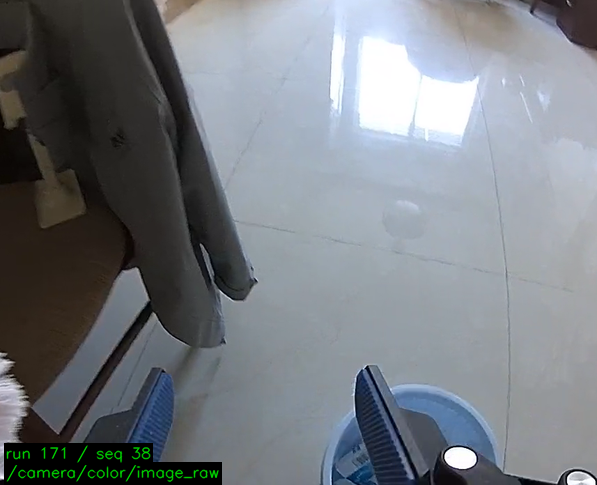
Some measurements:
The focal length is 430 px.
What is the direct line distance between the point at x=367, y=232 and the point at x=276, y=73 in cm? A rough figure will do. 90 cm
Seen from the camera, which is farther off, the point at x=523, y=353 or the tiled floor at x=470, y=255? the tiled floor at x=470, y=255
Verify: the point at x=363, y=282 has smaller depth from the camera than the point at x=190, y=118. no
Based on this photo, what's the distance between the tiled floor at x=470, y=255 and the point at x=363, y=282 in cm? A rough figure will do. 31 cm
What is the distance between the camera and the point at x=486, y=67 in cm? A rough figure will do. 181 cm
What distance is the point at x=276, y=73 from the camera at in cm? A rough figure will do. 165 cm
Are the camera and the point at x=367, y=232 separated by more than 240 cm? no
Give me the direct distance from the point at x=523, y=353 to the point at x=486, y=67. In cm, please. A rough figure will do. 150 cm
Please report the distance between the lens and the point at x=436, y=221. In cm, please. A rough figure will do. 112 cm
